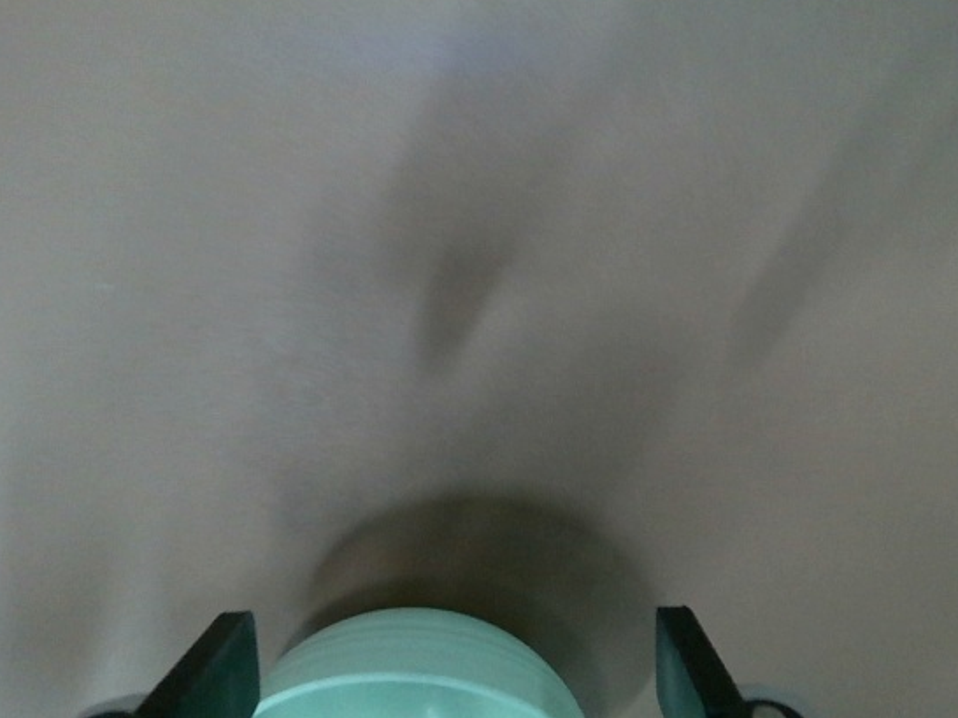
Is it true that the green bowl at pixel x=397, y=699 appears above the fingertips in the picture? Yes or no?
no
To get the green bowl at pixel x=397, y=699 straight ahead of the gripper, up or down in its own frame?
down
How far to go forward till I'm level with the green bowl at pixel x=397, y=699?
approximately 0.081 metres
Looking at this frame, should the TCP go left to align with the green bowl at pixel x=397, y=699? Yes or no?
yes
